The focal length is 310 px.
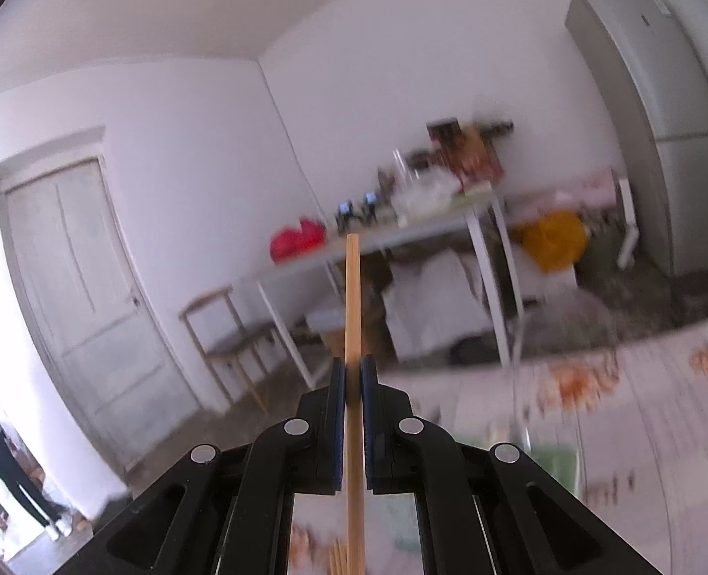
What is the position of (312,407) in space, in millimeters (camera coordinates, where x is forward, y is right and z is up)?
(88, -13, -36)

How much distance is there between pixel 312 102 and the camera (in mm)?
2227

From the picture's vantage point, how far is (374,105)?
1969 millimetres

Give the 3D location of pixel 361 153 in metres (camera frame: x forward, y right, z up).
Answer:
(2.198, 0.059, 1.032)

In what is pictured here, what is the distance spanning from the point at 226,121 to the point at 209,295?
1.443 m

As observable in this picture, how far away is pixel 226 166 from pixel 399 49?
5.075 ft

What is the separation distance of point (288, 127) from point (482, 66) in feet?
5.699

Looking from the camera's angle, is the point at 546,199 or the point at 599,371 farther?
the point at 546,199

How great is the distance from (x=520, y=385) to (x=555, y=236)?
48.05 inches

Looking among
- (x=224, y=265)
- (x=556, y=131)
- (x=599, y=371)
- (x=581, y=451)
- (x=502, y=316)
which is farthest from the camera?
(x=224, y=265)

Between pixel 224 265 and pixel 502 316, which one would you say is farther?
pixel 224 265

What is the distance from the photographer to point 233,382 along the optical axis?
1.781m

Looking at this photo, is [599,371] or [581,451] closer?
[581,451]

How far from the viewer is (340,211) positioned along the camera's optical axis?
5.393 ft

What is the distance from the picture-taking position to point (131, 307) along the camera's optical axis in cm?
156.6

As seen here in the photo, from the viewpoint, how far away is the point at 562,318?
103.3cm

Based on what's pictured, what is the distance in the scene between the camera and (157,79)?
5.194ft

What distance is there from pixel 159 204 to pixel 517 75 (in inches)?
96.39

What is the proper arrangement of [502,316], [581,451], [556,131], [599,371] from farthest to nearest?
1. [556,131]
2. [502,316]
3. [599,371]
4. [581,451]

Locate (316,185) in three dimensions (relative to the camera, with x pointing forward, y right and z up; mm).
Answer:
(2568, -327, 892)

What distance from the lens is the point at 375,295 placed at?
1.657 metres

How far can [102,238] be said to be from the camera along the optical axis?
4.753ft

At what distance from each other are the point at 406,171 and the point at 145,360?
74.11 inches
